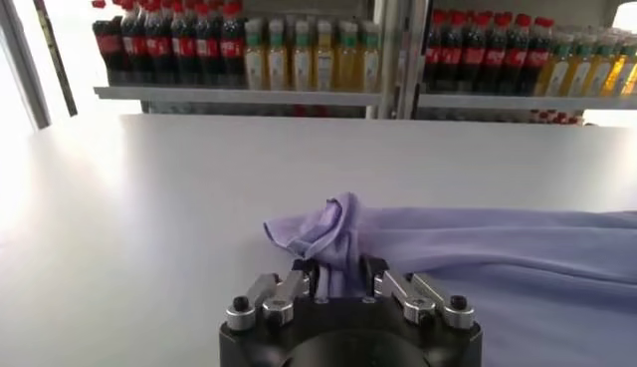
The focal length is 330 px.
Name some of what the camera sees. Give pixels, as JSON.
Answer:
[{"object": "T-shirt", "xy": [498, 249]}]

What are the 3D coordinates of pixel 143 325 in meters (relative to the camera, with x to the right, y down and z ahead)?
(-0.100, 0.078, 0.182)

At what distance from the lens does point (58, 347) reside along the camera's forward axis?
0.550ft

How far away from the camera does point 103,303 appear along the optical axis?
0.632 feet

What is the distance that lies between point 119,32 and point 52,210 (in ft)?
2.785

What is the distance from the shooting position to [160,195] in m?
0.295

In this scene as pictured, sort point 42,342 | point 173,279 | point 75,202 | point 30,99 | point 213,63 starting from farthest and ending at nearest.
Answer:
point 30,99 → point 213,63 → point 75,202 → point 173,279 → point 42,342

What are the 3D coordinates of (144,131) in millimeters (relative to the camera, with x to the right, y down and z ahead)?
(-228, -72, 420)

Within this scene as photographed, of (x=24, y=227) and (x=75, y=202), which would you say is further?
(x=75, y=202)

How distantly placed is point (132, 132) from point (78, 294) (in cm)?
27.3

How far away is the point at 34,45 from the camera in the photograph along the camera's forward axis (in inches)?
60.04

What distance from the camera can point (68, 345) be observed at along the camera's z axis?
16.9 centimetres

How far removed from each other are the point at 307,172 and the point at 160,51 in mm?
812

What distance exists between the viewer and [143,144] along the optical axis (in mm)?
385

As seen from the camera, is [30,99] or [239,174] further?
[30,99]

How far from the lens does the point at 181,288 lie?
206mm

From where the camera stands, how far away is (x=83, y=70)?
1560 mm

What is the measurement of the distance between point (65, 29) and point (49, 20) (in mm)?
822
